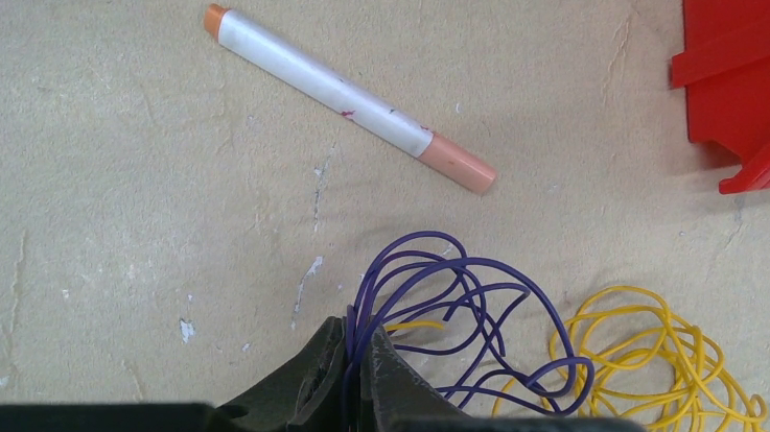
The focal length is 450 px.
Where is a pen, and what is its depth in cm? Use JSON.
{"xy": [237, 32], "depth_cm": 15.7}
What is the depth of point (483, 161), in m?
0.19
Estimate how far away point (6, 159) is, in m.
0.15
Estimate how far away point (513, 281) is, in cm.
19.6
